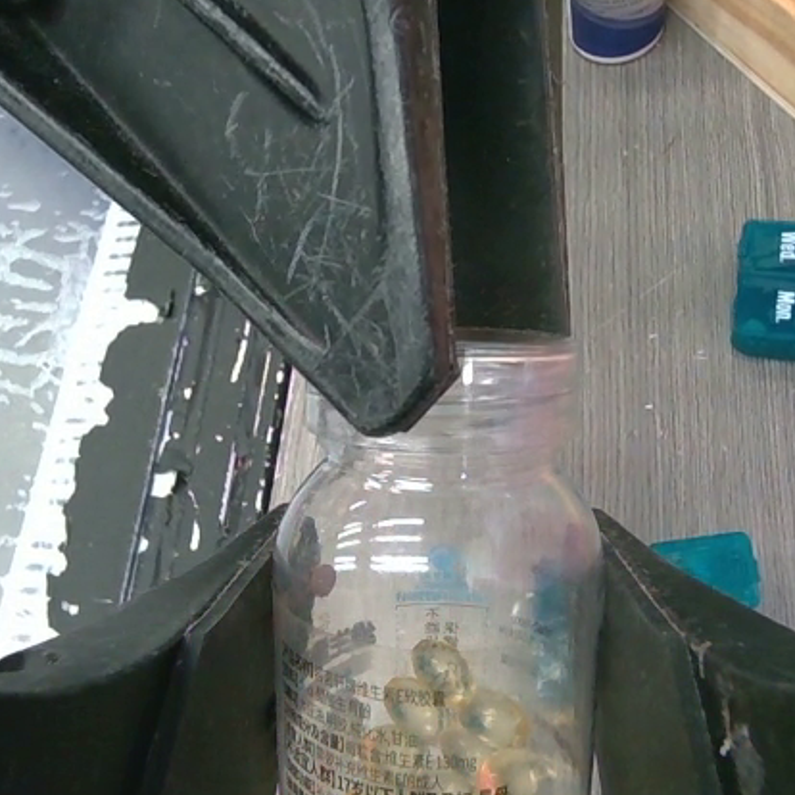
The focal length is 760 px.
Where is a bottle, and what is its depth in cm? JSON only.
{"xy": [436, 567], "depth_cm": 9.6}
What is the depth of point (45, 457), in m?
0.39
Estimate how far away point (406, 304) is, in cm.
8.2
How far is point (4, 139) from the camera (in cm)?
47.6
